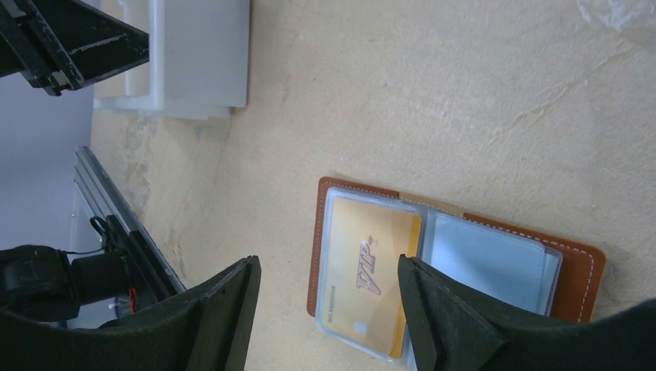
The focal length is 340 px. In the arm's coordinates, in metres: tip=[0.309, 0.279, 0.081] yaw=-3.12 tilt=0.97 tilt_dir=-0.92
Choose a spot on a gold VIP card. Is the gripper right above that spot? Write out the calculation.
Gold VIP card: pixel (372, 231)
Going straight down, the gripper lands at: (386, 232)
Gap right in the image ~ -0.009 m
Gap up in the image ~ -0.001 m
Image right, in the arm's axes = (cos(yaw), sin(yaw)) = (cos(-3.12), sin(-3.12)) = (-1.000, -0.022)
Image up, in the arm's axes = (-sin(yaw), cos(yaw)) = (0.022, -1.000)
Move = gap right * image right + gap up * image up = -0.009 * (-1.000, -0.022) + (-0.001) * (0.022, -1.000) = (0.009, 0.001) m
Goal = tip + move = (0.309, 0.279) + (0.009, 0.001) = (0.318, 0.280) m
Length of the move = sqrt(0.009**2 + 0.001**2) = 0.009 m
Lined up (within 0.02 m)? 0.009 < 0.02, so yes
